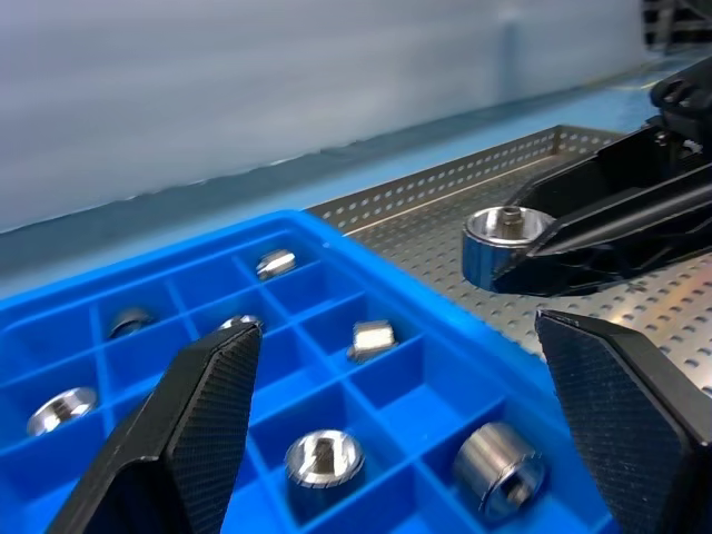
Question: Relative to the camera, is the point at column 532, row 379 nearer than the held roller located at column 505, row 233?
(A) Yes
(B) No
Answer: (B) No

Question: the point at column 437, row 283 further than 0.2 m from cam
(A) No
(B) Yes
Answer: (B) Yes

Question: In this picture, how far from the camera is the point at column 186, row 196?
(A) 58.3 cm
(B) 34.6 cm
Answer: (A) 58.3 cm

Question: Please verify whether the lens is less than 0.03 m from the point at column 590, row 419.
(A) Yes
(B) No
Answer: (B) No

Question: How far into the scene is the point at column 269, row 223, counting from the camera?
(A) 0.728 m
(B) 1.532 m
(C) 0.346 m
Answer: (C) 0.346 m

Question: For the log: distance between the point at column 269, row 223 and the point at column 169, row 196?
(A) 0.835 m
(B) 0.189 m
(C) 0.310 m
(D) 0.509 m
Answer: (C) 0.310 m

